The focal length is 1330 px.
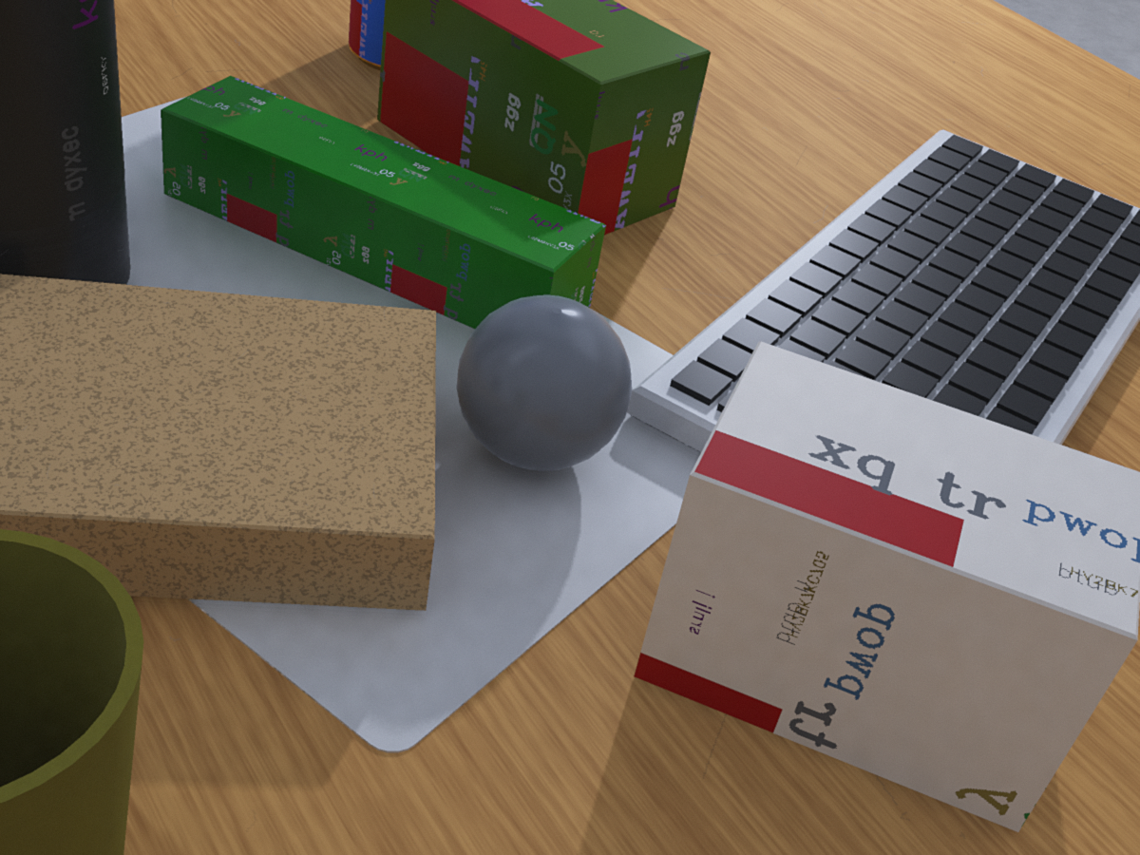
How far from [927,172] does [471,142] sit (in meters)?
0.215

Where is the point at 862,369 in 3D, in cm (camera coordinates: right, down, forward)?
(10.7, -2.1, 48.8)

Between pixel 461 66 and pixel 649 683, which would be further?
pixel 461 66

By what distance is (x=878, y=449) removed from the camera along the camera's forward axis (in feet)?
1.148

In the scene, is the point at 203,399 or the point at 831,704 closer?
the point at 831,704

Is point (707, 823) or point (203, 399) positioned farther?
point (203, 399)

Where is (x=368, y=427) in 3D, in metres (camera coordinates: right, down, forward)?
(-0.060, 0.000, 0.399)

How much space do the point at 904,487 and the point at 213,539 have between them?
184 mm

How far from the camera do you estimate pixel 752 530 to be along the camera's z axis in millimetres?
334

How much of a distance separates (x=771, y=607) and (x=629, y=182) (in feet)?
0.860

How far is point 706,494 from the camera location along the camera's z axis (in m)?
0.333

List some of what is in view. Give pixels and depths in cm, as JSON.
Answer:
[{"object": "box", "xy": [898, 584], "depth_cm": 32.6}]

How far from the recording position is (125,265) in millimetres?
483

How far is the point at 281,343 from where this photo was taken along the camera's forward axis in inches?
16.71

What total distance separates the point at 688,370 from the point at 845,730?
0.504ft

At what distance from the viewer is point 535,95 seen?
0.537 m

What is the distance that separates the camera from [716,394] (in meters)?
0.463

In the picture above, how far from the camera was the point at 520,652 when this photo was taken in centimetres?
38.0
